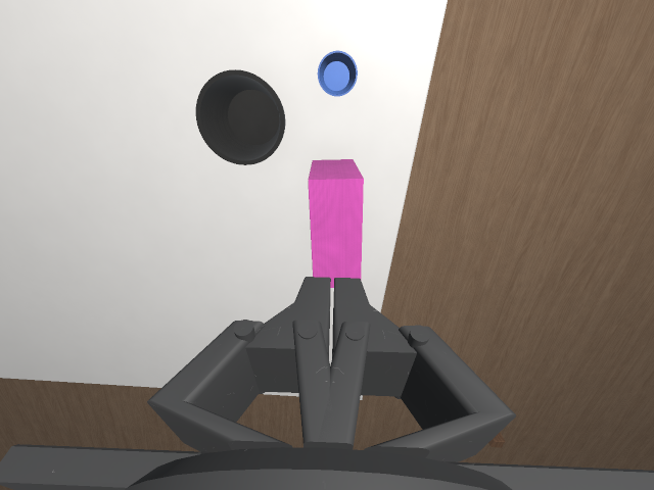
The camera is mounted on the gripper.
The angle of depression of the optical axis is 65 degrees.
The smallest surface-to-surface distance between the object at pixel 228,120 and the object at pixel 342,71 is 50 mm.
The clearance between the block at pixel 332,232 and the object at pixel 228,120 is 45 mm.
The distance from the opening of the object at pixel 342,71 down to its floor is 27 mm.
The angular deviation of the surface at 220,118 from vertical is 11 degrees.
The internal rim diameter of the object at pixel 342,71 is 42 mm.
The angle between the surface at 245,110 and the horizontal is 0 degrees.
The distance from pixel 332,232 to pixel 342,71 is 203 mm.
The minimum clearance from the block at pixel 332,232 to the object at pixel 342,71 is 78 mm.
